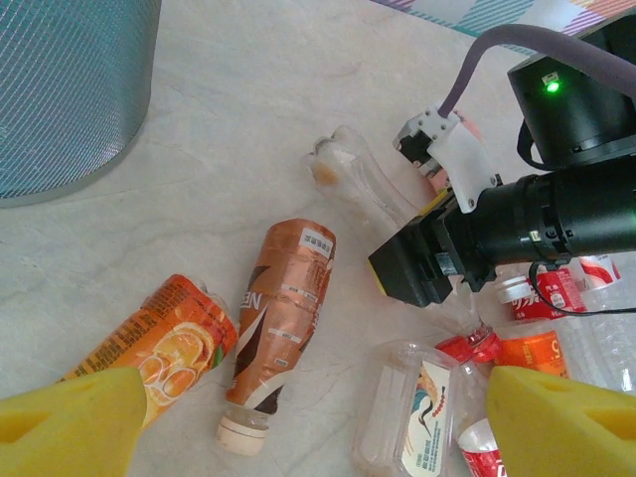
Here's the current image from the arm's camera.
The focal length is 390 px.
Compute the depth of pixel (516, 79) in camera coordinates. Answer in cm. 20.9 cm
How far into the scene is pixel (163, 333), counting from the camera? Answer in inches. 8.9 in
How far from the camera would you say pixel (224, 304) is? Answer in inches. 11.5 in
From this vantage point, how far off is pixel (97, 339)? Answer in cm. 26.5 cm
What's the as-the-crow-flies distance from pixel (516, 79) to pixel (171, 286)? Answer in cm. 23.3 cm
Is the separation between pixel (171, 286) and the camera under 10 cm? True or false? False
